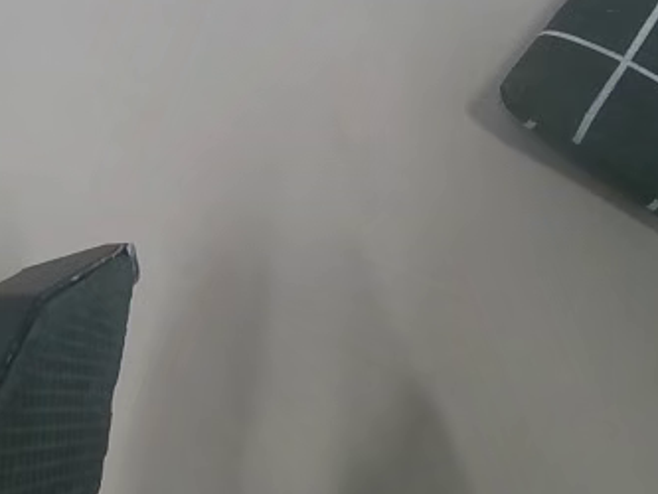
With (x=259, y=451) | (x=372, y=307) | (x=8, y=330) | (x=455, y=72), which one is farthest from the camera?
(x=455, y=72)

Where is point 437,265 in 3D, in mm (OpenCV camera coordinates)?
(21, 4, 155)

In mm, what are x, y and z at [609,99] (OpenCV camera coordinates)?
(64, -34, 177)

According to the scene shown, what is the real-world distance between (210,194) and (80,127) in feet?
0.10

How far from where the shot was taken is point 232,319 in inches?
5.39

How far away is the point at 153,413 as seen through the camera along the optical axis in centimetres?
12.4

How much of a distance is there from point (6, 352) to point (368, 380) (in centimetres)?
7.8

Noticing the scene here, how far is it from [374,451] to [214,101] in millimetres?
83

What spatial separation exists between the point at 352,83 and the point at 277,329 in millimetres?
72

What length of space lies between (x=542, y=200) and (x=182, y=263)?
0.08 meters

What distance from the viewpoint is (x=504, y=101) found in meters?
0.19

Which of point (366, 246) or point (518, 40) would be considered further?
point (518, 40)

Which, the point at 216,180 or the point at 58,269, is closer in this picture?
the point at 58,269

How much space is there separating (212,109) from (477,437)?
8.7 cm

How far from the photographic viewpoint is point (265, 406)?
0.423 feet

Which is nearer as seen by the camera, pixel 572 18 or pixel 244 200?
pixel 244 200

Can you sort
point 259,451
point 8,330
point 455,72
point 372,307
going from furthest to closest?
point 455,72 > point 372,307 > point 259,451 > point 8,330

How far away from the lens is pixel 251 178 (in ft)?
0.52

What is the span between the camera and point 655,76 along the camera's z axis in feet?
0.60

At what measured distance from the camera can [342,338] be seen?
0.458 feet

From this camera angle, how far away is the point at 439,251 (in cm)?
15.7

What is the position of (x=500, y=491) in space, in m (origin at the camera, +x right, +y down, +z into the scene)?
(0.028, 0.040, 0.128)

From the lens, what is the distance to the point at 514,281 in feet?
0.51
